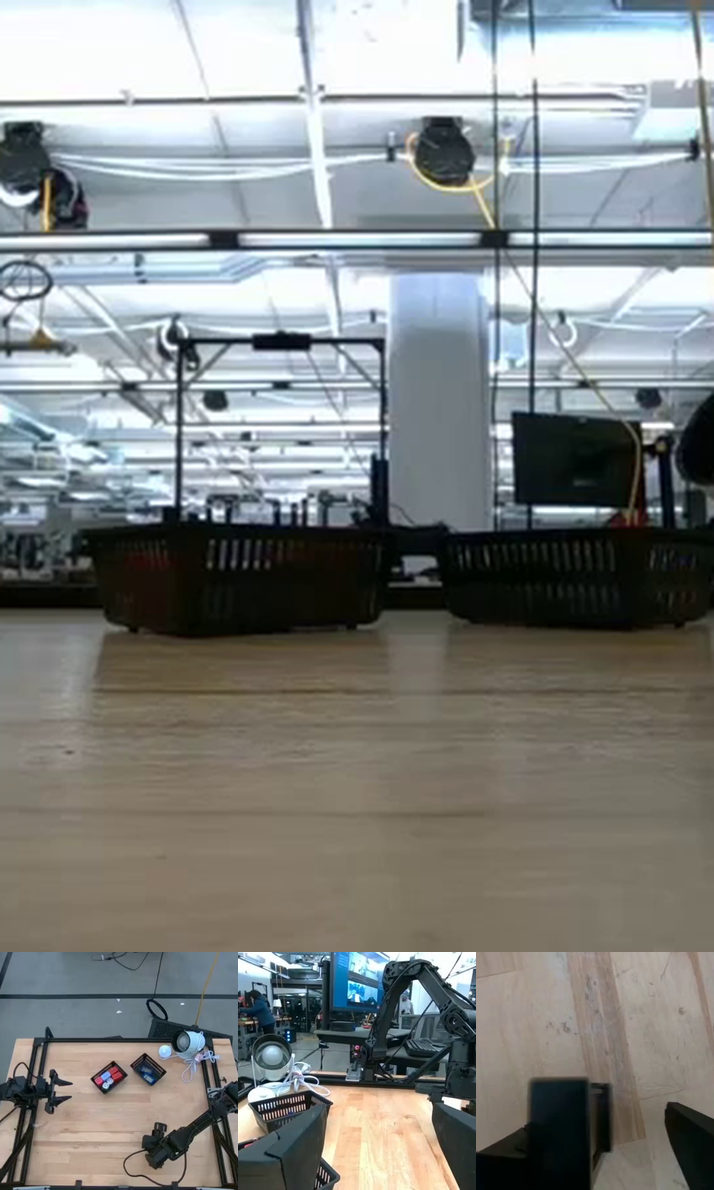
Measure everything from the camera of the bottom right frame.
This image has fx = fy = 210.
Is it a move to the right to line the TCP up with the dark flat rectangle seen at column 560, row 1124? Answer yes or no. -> No.
